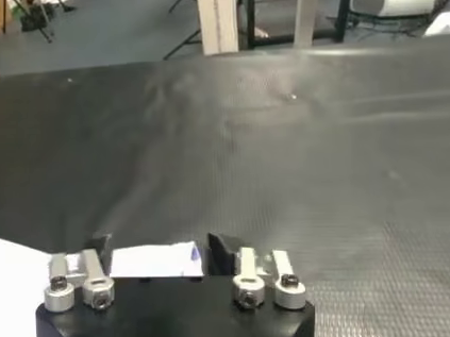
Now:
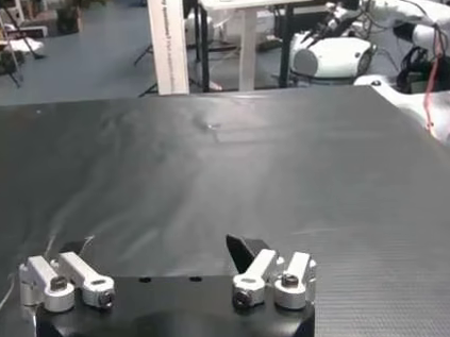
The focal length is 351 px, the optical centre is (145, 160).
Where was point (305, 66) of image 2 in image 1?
[369, 4]
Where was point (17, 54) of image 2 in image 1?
[46, 7]
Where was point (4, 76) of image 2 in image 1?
[35, 31]
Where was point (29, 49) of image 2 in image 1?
[58, 1]
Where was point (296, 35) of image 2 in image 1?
out of view
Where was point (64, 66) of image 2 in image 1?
[95, 17]
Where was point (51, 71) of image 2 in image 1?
[82, 24]
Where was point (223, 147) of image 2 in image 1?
[319, 128]
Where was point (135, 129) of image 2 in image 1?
[192, 102]
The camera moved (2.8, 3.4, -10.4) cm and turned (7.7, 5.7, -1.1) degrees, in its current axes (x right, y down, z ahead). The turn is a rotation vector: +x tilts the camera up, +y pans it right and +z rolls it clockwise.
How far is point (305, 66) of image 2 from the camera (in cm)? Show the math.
Match in image 1: (369, 4)
Lens distortion: small
Corrected for the turn = (369, 4) rotated by (-7.7, -5.7, 1.1) degrees = (316, 68)
Disparity in x = 316 - 305 = 11 px
Pixels from centre = 316 - 145 = 171 px
Depth = (focal length × move right - pixels from centre × move ahead) / disparity = (351 × 2.8 - 171 × (-10.4)) / 11 = (982.8 - (-1778.4)) / 11 = 2761.2 / 11 = 251.0 cm
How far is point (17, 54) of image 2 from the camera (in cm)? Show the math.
Match in image 1: (46, 7)
Lens distortion: small
Corrected for the turn = (46, 7) rotated by (-7.7, -5.7, 1.1) degrees = (15, 54)
Disparity in x = 15 - 17 = -2 px, too small to triangulate
Depth ≈ 399.3 cm
